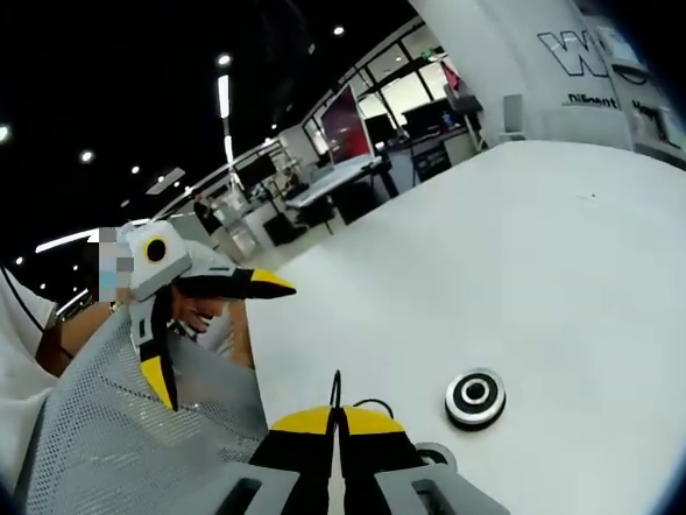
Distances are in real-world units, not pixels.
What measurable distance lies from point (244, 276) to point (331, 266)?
0.223 m

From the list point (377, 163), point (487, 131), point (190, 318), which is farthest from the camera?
point (487, 131)

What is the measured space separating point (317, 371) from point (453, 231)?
0.287 meters

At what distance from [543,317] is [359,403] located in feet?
0.591

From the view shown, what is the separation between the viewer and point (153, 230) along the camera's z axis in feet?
0.616

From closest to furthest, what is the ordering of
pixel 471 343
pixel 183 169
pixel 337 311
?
pixel 471 343
pixel 337 311
pixel 183 169

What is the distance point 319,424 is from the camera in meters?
0.076

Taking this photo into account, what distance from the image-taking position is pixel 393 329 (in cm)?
24.0

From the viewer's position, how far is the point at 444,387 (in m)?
0.158

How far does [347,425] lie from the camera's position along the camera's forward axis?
0.079m

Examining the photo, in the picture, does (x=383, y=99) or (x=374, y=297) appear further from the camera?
(x=383, y=99)

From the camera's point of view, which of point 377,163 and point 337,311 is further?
point 377,163

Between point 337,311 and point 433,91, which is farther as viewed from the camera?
point 433,91

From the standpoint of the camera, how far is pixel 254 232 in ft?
12.152

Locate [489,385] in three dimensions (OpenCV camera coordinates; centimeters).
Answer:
(9.7, 8.0, 12.4)

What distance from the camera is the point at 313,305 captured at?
0.350 m

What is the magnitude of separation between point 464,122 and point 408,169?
892 mm

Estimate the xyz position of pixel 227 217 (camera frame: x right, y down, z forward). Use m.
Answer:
(-2.258, -0.839, 4.463)

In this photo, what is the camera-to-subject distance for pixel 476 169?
0.609 metres

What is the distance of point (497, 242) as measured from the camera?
284mm

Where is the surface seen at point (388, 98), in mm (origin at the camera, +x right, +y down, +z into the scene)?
(762, -2694, 3477)

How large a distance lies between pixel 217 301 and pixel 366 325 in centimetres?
17.2

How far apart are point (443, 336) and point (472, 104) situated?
8.193 feet
